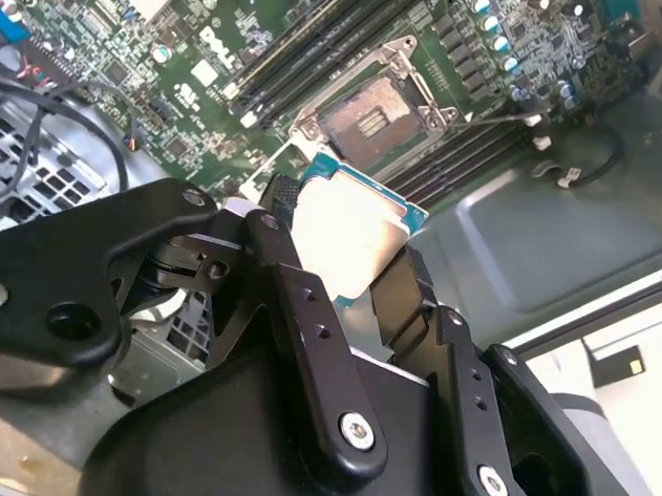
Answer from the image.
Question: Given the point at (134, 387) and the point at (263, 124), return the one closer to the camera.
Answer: The point at (263, 124)

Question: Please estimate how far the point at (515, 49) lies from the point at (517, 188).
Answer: Approximately 9.2 cm

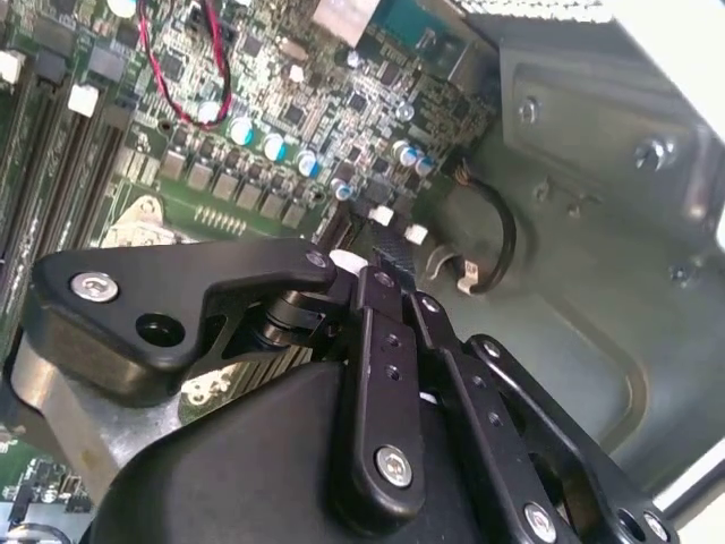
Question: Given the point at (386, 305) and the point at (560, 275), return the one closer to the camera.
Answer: The point at (386, 305)

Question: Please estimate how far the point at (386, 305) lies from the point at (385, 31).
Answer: Approximately 11.2 cm

